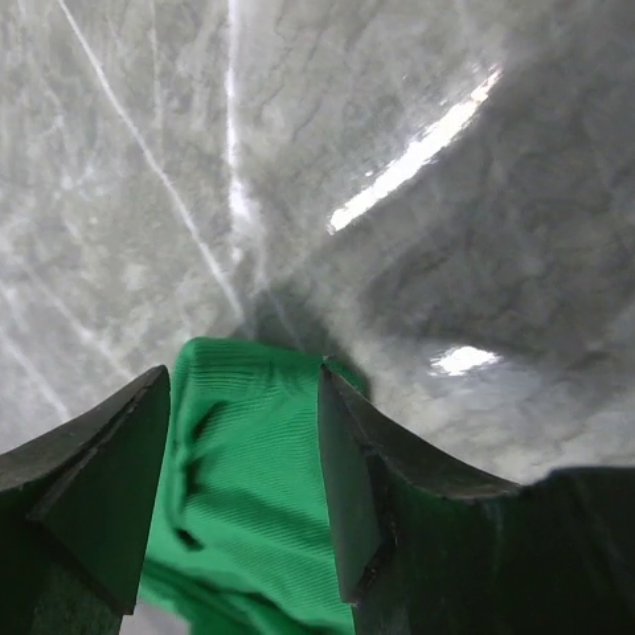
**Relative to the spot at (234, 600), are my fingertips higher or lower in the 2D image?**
The fingertips are higher in the 2D image.

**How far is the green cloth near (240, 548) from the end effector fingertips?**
The gap from the gripper tips to the green cloth near (240, 548) is around 14.3 cm.

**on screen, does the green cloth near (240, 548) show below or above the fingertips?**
In the 2D image, the green cloth near (240, 548) is below the fingertips.

